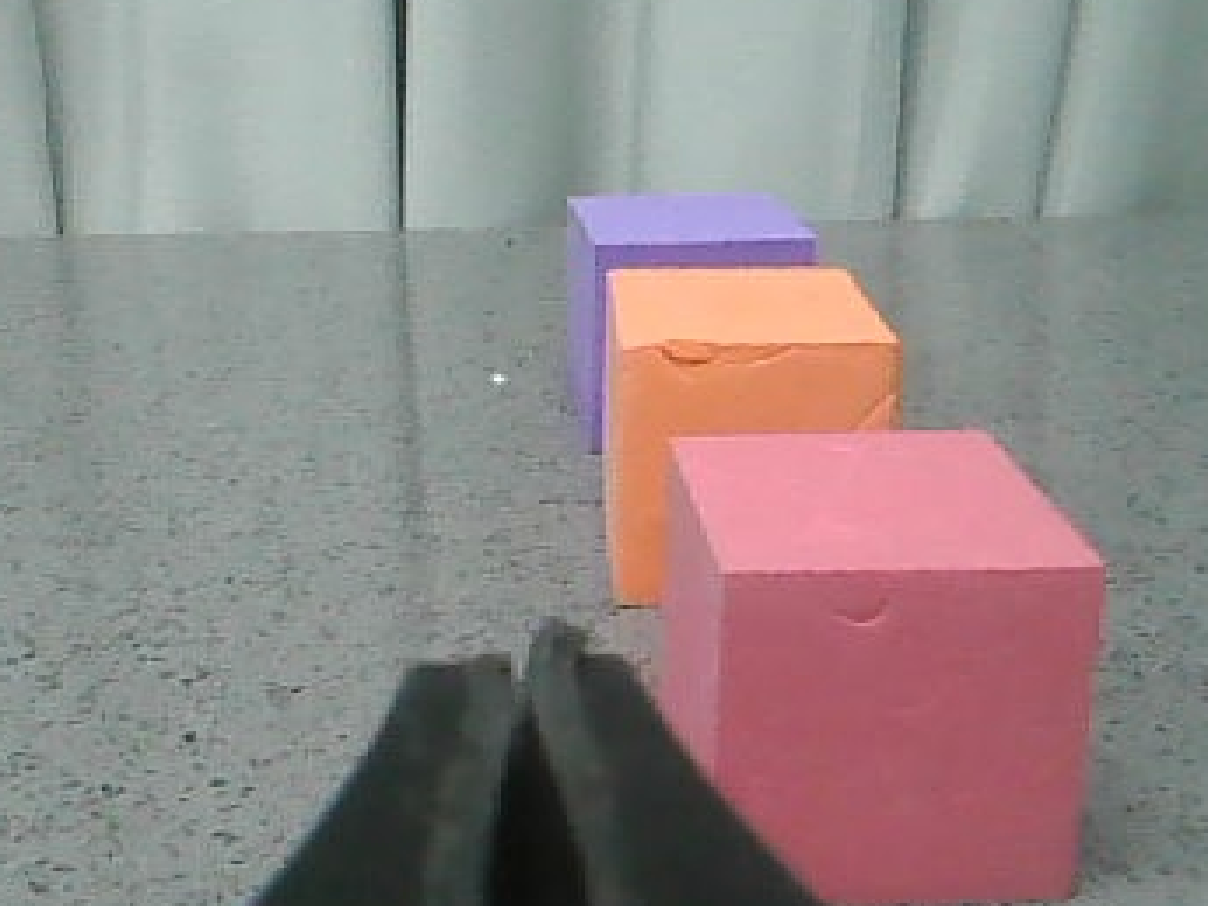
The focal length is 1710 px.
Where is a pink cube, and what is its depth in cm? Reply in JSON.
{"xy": [880, 592], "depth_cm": 26.0}
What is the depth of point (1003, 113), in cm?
72.9
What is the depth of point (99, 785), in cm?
31.4
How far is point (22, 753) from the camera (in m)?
0.33
